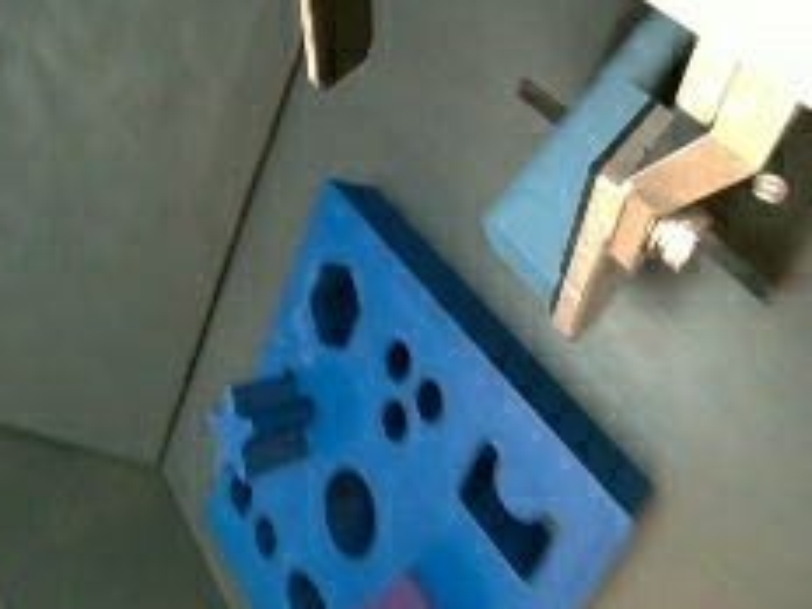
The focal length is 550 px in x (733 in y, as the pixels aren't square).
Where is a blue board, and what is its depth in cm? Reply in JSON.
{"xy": [439, 453], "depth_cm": 30.4}
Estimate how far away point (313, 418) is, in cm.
35.8
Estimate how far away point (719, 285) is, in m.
0.270
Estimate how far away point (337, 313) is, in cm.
37.7
